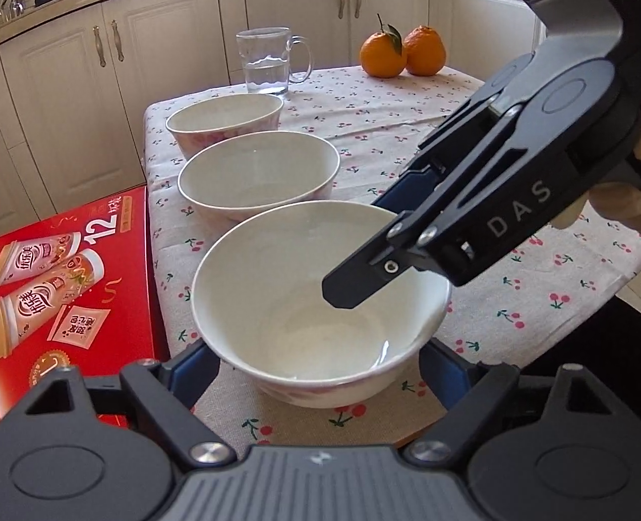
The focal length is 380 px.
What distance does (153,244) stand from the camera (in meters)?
0.270

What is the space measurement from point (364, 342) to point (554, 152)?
11.9 centimetres

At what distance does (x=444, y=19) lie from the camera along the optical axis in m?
1.194

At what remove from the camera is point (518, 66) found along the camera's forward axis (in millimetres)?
141

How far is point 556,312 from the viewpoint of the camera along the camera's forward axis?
0.196 meters

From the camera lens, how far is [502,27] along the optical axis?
3.188 ft

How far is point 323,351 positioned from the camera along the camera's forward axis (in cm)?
17.0

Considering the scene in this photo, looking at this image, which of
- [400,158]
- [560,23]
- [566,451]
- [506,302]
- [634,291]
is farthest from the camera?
[634,291]

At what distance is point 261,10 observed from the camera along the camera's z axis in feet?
3.372

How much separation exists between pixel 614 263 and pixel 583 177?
213 mm

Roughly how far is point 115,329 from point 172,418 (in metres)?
0.202

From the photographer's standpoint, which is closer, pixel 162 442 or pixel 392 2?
pixel 162 442

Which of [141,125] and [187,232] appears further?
[141,125]

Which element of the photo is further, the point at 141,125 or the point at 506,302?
the point at 141,125

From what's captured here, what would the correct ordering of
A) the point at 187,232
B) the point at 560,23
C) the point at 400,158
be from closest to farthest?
the point at 560,23
the point at 187,232
the point at 400,158

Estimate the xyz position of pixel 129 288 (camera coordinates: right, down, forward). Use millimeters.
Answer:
(-148, 22, 266)

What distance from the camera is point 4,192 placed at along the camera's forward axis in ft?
3.167

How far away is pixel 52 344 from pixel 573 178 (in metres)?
0.315

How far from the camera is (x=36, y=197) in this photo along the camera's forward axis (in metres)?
1.047

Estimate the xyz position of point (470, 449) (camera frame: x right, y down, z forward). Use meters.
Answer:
(0.028, 0.036, 0.060)

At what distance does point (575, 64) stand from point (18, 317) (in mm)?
394

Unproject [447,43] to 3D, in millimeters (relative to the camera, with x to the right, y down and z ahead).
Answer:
(504, -860, 1253)

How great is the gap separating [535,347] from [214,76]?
4.056 ft
